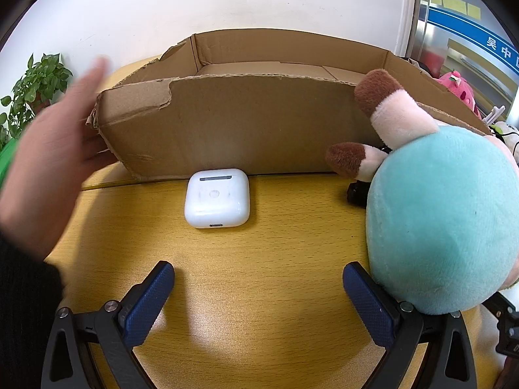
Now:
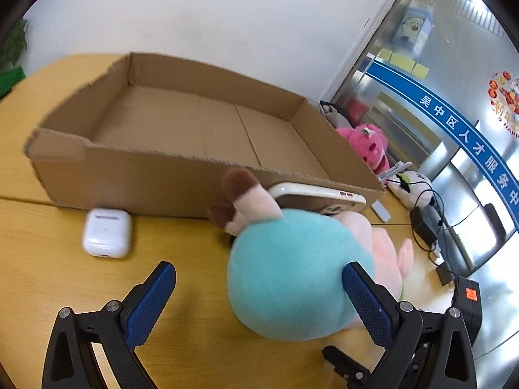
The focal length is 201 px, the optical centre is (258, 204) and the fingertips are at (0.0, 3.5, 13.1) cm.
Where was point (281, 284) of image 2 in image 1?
[463, 222]
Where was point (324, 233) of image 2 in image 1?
[487, 150]
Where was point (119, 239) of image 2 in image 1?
[236, 202]
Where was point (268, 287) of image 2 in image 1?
[446, 230]
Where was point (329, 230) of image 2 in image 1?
[489, 147]
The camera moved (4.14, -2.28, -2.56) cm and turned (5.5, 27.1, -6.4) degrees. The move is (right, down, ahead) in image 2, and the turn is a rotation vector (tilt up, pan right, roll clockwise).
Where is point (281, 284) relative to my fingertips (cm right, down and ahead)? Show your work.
Match in image 1: (463, 222)
Lens distortion: too large to triangulate
Estimated depth ≈ 10.9 cm
Right of the camera ≈ 1.4 cm
Down from the camera ≈ 4.6 cm
From the fingertips = (right, down, depth) − fingertips = (1.4, 4.6, 10.9) − (0.0, 3.5, 13.1) = (1.4, 1.1, -2.2) cm
Between the fingers? yes
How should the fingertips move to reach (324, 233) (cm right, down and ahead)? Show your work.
Match in image 1: (487, 150)
Lens distortion: too large to triangulate
Estimated depth ≈ 12.1 cm
Right of the camera ≈ 4.2 cm
Down from the camera ≈ 1.8 cm
From the fingertips = (right, down, depth) − fingertips = (4.2, 1.8, 12.1) − (0.0, 3.5, 13.1) = (4.2, -1.7, -1.0) cm
Between the fingers? no
